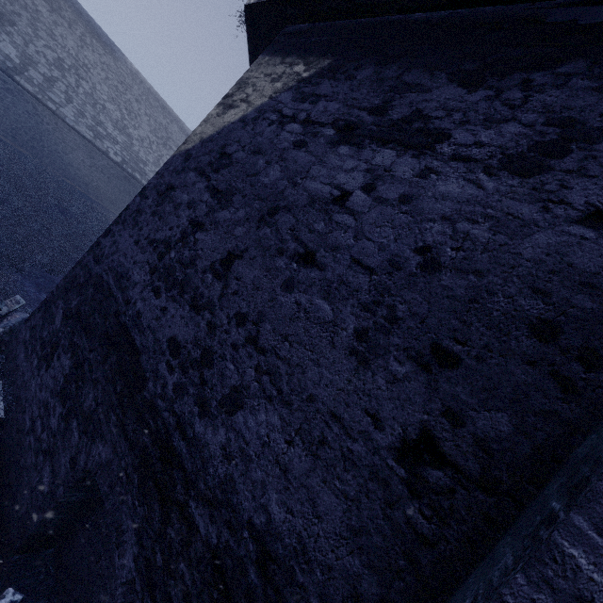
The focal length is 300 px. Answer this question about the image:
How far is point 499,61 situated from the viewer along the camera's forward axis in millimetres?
2578

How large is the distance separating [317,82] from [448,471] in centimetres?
438

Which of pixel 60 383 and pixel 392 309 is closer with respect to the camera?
pixel 392 309

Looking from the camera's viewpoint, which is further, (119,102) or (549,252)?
(119,102)

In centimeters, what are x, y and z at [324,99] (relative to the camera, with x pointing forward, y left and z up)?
(362, -28, 243)

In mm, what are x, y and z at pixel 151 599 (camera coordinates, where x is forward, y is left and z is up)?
(2160, 1077, -2137)

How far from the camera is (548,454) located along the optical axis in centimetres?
148

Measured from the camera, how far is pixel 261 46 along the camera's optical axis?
18.8ft

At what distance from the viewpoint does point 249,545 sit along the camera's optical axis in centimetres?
198

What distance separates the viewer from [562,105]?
2141 millimetres

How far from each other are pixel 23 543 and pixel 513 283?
4960 millimetres

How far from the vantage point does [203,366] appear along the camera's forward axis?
278 centimetres

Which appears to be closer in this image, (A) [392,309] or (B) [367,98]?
(A) [392,309]

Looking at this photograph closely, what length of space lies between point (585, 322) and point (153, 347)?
11.6ft

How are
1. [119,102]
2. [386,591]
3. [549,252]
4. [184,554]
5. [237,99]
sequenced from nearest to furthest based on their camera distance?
1. [386,591]
2. [549,252]
3. [184,554]
4. [237,99]
5. [119,102]

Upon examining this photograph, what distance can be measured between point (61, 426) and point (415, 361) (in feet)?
12.9

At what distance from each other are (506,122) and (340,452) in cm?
271

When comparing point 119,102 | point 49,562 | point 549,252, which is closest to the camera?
point 549,252

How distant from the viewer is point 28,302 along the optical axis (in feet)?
21.9

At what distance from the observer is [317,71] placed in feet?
13.1

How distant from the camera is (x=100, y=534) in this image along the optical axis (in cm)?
311

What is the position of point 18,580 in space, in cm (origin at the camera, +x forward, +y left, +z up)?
(293, 275, -272)

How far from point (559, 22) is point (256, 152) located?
3.04 meters
